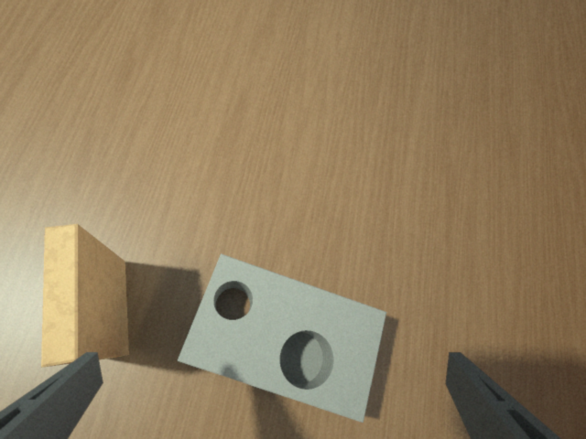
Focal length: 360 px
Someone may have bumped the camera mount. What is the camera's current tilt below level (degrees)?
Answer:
69
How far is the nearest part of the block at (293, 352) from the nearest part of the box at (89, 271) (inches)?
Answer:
1
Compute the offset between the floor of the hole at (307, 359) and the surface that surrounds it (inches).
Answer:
1
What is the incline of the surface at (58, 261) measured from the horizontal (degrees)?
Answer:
0
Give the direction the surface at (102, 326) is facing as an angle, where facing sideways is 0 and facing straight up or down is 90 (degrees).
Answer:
0
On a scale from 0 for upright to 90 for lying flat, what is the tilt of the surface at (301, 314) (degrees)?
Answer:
90
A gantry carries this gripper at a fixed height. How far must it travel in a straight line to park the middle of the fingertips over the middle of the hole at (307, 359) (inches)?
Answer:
1
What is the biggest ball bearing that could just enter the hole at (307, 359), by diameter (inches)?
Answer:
1
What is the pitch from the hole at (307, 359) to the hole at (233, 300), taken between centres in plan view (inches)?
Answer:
2
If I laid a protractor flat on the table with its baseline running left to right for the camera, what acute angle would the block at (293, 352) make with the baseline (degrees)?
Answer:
18
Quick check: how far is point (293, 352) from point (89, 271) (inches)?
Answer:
5
